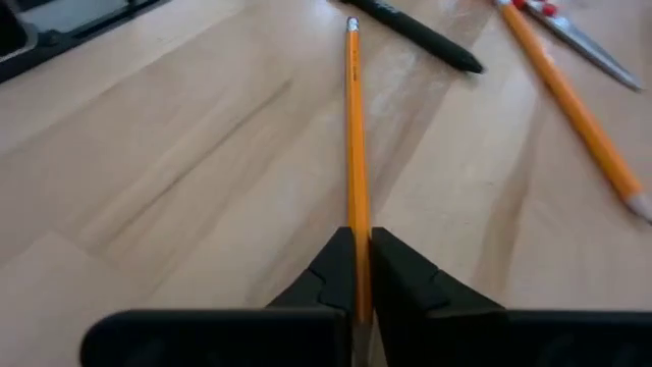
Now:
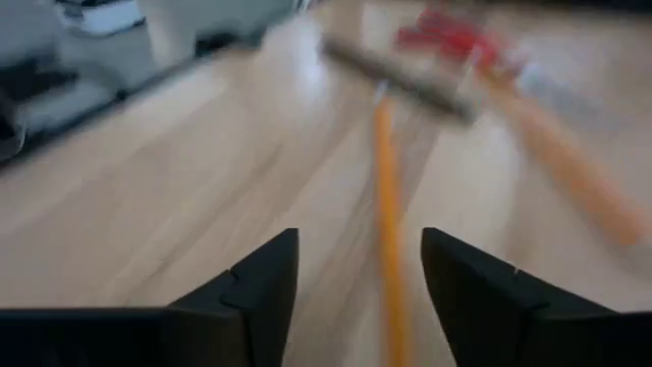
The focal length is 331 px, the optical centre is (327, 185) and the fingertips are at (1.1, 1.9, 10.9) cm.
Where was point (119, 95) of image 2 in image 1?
[128, 7]
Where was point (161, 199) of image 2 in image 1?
[166, 121]
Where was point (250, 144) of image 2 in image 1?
[257, 75]
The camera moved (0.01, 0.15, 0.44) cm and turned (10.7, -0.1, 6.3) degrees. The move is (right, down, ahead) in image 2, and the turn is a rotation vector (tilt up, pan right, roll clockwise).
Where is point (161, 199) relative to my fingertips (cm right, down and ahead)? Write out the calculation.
In image 1: (166, 121)
Lens distortion: small
Without the rotation = (166, 121) rotated by (-10.7, 0.1, -6.3) degrees = (166, 201)
Shift in x = 166 - 161 = 5 px, too small to triangulate
Depth by eye: about 14.5 cm
Right of the camera = (x - centre x) * depth / focal length = (161 - 327) * 14.5 / 331 = -7.3 cm
Down from the camera = (y - centre y) * depth / focal length = (199 - 185) * 14.5 / 331 = 0.6 cm
Offset = (right, down, depth) - fingertips = (-7.3, 0.6, 14.5) - (1.1, 1.9, 10.9) = (-8.4, -1.3, 3.6) cm
Is that point where the fingertips would close? no
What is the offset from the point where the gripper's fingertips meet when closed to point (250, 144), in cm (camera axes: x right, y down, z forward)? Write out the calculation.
In image 1: (257, 75)
Lens distortion: small
Without the rotation = (257, 75) rotated by (-10.7, 0.1, -6.3) degrees = (253, 148)
Shift in y = 148 - 144 = 4 px, too small to triangulate
Depth by eye: about 17.5 cm
Right of the camera = (x - centre x) * depth / focal length = (250 - 327) * 17.5 / 331 = -4.1 cm
Down from the camera = (y - centre y) * depth / focal length = (144 - 185) * 17.5 / 331 = -2.2 cm
Offset = (right, down, depth) - fingertips = (-4.1, -2.2, 17.5) - (1.1, 1.9, 10.9) = (-5.2, -4.1, 6.6) cm
Is that point where the fingertips would close? no
